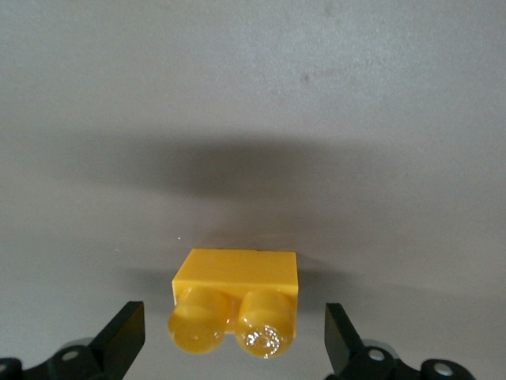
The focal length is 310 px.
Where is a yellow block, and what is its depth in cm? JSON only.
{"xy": [239, 292], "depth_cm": 15.0}
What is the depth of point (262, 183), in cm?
16.7
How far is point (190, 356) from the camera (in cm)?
20.5
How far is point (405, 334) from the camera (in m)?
0.188
